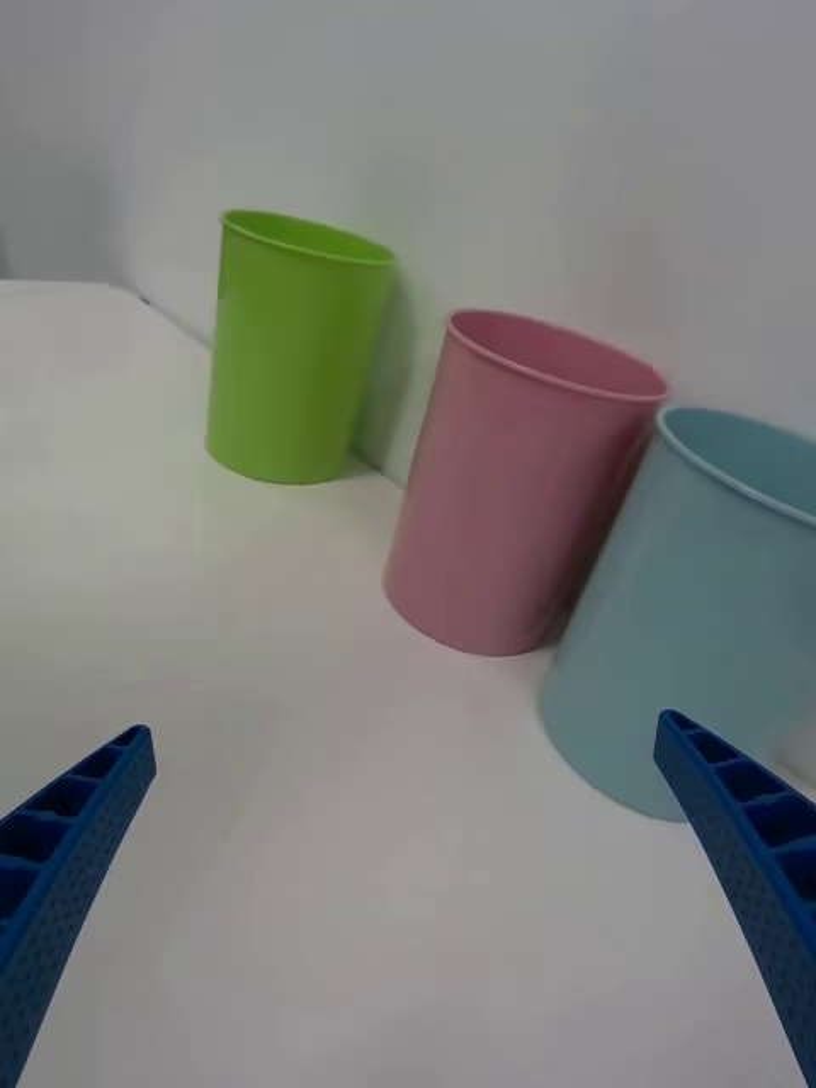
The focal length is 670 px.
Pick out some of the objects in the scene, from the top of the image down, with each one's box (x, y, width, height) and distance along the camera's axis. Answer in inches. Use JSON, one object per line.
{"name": "green bin", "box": [206, 211, 188, 273], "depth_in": 22.2}
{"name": "pink bin", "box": [384, 309, 284, 347], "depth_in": 16.5}
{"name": "light blue bin", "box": [541, 408, 275, 411], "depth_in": 14.1}

